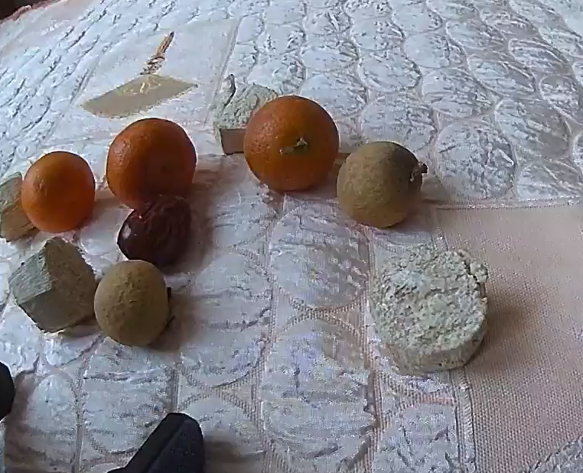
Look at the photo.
Find out if pixel (x=408, y=27) is farther than 0.2 m from the camera
Write 1 for yes and 0 for no.
=> 1
Check if pixel (x=519, y=288) is closer to camera than pixel (x=459, y=51). Write 1 for yes and 0 for no.
=> 1
Give a pixel on a dark red date, and its distance along the optical axis in meters.
=> (x=155, y=227), 0.149 m
